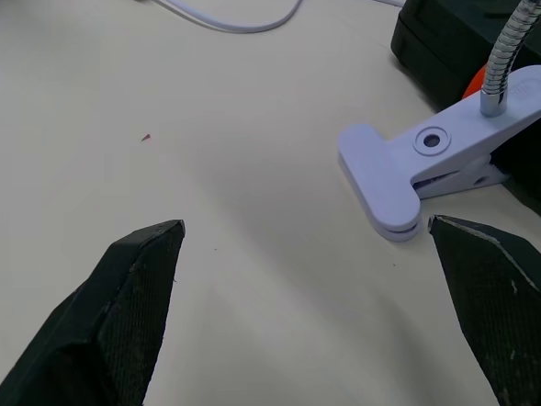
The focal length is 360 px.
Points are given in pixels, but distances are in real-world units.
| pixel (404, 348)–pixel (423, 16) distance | 8.1 in |
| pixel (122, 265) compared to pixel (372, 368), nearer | pixel (122, 265) |
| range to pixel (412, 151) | 7.2 in |
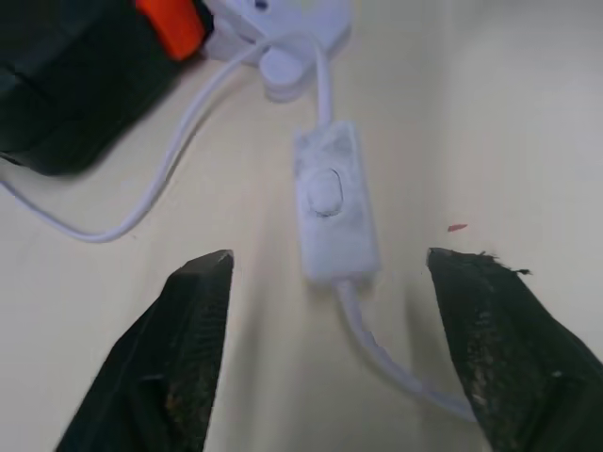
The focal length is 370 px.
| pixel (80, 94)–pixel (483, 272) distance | 8.5 in |
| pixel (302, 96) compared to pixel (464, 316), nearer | pixel (464, 316) |
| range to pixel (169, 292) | 3.0 in |
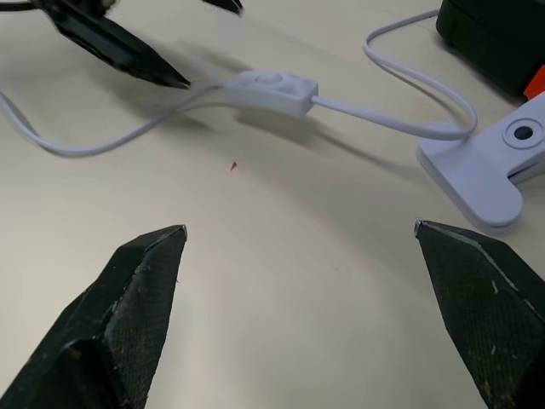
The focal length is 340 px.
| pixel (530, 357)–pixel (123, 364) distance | 2.8 in |
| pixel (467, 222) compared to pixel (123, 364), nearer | pixel (123, 364) |
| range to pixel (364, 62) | 10.5 in |
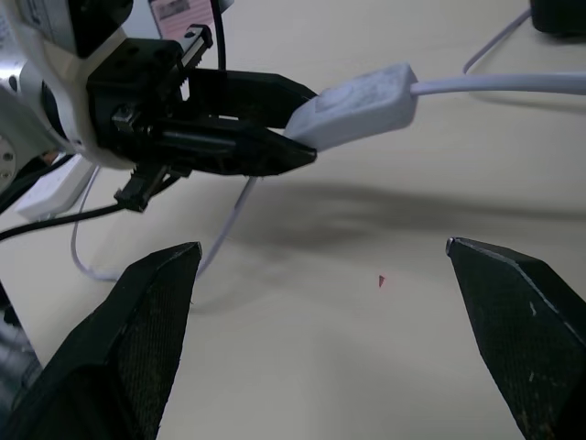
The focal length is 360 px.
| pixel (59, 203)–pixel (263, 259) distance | 12.2 in |
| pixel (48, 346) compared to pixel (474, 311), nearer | pixel (474, 311) |
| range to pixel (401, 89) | 5.4 in |
